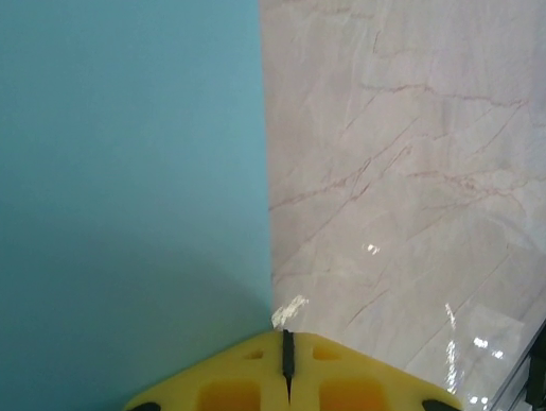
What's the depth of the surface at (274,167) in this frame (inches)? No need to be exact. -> 3in
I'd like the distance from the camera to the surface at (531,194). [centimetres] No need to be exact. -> 19cm
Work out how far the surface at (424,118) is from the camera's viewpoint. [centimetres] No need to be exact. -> 11cm
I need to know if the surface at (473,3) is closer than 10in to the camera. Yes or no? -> Yes
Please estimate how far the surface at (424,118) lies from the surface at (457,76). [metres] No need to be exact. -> 0.02m
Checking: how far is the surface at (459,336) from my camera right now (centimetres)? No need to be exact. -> 17cm
